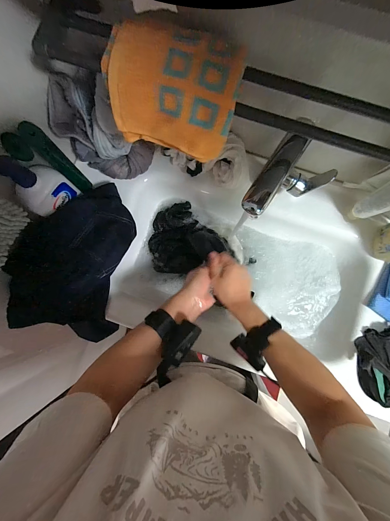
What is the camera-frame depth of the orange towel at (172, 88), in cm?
30.4
